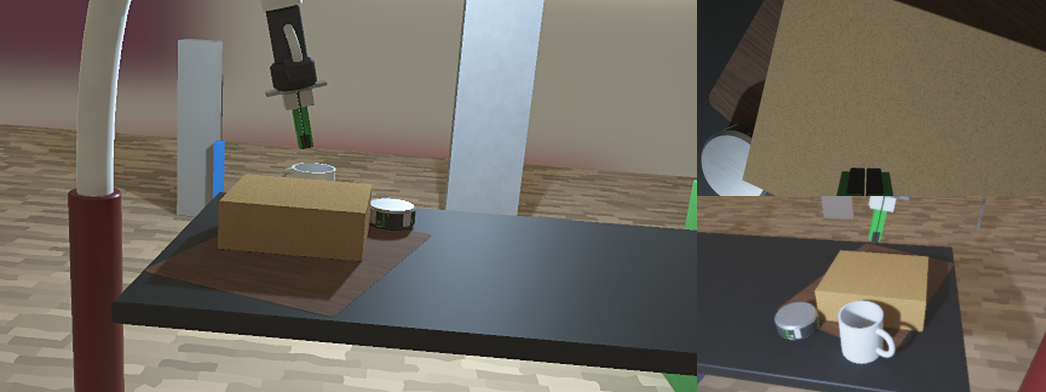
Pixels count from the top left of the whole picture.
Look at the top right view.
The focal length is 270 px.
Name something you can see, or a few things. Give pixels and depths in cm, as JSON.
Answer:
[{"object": "can", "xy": [729, 161], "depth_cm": 28.6}, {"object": "box", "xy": [898, 104], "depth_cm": 19.3}]

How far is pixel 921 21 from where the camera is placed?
17.8cm

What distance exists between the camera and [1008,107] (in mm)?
178

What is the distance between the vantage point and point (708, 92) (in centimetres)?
31.6

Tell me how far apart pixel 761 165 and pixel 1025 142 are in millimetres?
201

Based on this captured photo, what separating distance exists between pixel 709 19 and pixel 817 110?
186 millimetres

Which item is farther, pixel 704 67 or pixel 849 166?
pixel 704 67

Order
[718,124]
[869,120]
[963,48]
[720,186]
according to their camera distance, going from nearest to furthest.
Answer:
[963,48]
[869,120]
[720,186]
[718,124]

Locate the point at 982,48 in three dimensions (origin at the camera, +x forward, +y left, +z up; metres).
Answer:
(0.173, -0.071, 0.032)

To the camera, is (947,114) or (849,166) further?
(849,166)

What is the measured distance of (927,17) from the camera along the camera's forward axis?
0.176 metres

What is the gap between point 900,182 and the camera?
0.205 metres

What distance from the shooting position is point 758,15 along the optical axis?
0.282 metres

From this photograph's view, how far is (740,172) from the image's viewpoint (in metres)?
0.286

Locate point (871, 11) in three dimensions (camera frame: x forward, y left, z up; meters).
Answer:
(0.183, 0.000, 0.058)

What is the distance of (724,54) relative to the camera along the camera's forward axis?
0.986 feet

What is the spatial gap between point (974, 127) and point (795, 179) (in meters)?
0.145

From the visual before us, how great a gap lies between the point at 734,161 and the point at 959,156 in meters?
0.226
